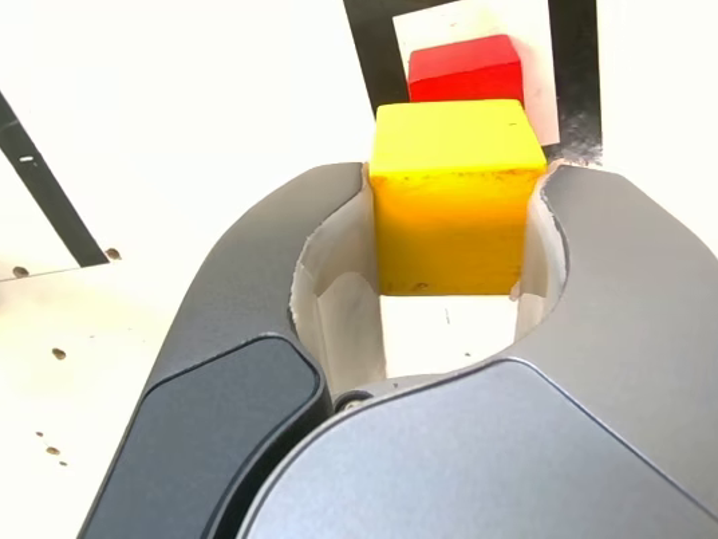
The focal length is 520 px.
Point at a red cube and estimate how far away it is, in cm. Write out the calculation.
Pixel: (478, 69)
Opposite edges: (409, 68), (520, 68)
Span in the image = 520 - 409 = 111 px
Real span ~ 4.2 cm
Distance = focal length * real span / span in the image = 520 * 4.2 / 111 = 19.7 cm
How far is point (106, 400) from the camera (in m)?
0.36
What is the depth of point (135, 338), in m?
0.33
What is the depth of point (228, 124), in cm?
24.6
